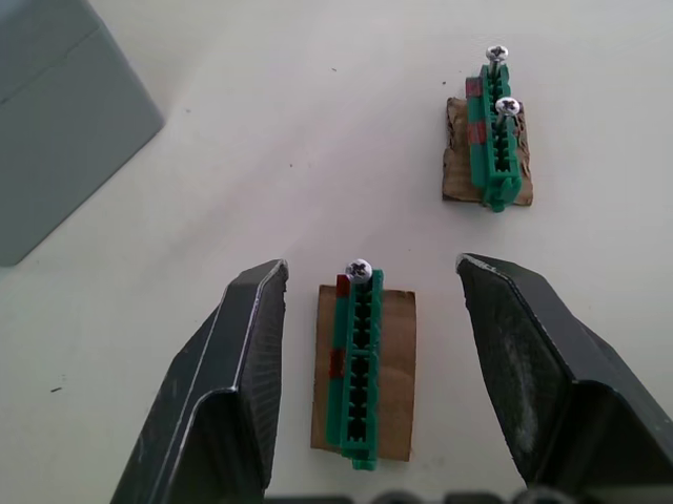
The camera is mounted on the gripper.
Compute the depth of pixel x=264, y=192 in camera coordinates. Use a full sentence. The distance between the lens and pixel x=264, y=192 is 0.139 m.
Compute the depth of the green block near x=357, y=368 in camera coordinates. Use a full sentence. The distance between the lens and the green block near x=357, y=368 is 0.102 m.
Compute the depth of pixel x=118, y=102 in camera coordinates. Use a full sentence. The distance between the lens and pixel x=118, y=102 is 0.129 m.
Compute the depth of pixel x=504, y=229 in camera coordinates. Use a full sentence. The distance between the lens and pixel x=504, y=229 is 0.123 m.
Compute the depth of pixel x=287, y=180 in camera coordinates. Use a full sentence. The distance between the lens and pixel x=287, y=180 is 0.139 m.
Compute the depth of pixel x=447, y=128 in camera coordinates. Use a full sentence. The distance between the lens and pixel x=447, y=128 is 0.138 m.
